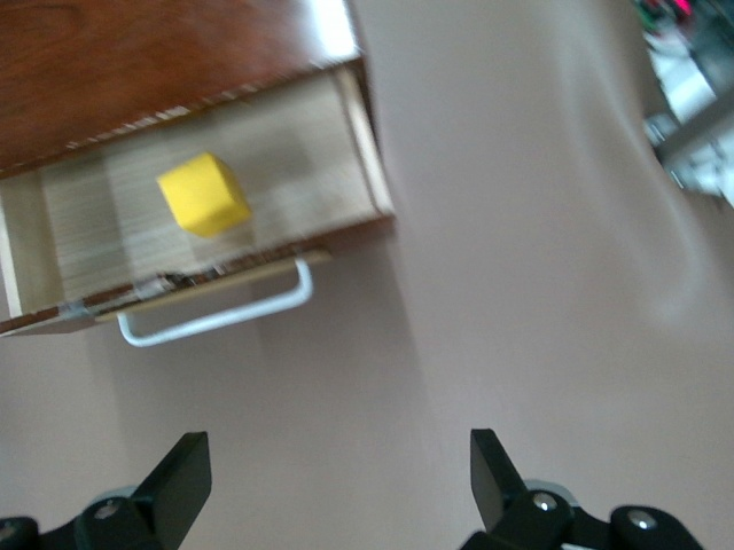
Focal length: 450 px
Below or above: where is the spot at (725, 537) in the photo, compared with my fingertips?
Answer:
Below.
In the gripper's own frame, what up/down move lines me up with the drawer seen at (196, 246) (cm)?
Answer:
Up 5.9 cm.
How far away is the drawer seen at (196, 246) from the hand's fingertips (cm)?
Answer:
Approximately 29.3 cm.
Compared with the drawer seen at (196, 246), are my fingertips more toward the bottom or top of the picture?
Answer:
Bottom.
